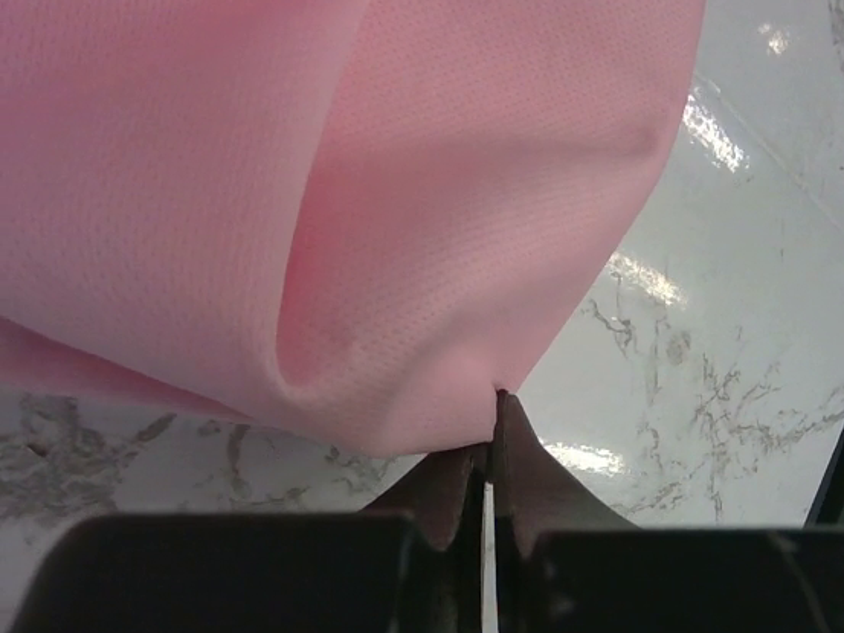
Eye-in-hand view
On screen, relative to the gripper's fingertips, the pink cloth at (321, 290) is higher.
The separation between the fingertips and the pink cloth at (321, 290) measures 0.06 m.
